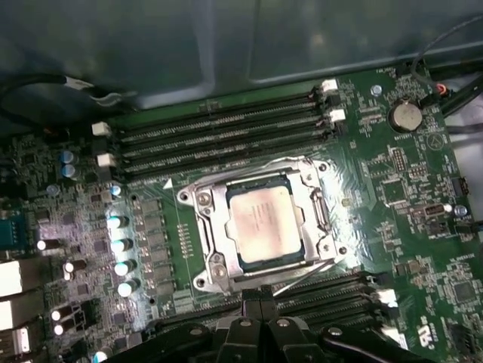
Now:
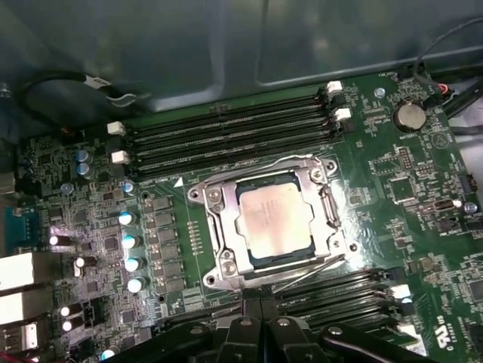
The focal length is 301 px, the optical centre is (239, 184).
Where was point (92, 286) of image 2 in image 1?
[82, 288]
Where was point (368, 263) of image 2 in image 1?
[357, 266]
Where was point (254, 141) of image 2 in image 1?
[246, 142]
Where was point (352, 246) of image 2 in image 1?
[341, 249]
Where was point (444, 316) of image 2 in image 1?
[428, 317]
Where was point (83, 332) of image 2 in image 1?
[75, 333]
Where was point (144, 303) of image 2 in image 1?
[135, 305]
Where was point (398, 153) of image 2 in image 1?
[392, 155]
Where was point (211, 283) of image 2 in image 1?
[201, 285]
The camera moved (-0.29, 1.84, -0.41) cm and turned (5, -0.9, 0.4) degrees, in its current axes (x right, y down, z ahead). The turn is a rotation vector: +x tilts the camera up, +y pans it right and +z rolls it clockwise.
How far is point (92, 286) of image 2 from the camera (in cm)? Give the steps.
In image 1: (82, 288)
Lens distortion: small
With the camera's turn undone = (82, 288) rotated by (-5, 0.9, -0.4) degrees = (83, 319)
Parallax in y = 319 - 286 = 33 px
Pixels from centre = 319 - 184 = 135 px
Depth = (focal length * move down - pixels from centre * move ahead) / parallax = (301 * 1.84 - 135 * (-0.41)) / 33 = (553.84 - (-55.35)) / 33 = 609.19 / 33 = 18.5 cm
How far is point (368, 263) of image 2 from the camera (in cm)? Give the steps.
In image 1: (357, 266)
Lens distortion: small
With the camera's turn undone = (357, 266) rotated by (-5, 0.9, -0.4) degrees = (367, 295)
Parallax in y = 295 - 263 = 32 px
Pixels from centre = 295 - 184 = 111 px
Depth = (focal length * move down - pixels from centre * move ahead) / parallax = (301 * 1.84 - 111 * (-0.41)) / 32 = (553.84 - (-45.51)) / 32 = 599.35 / 32 = 18.7 cm
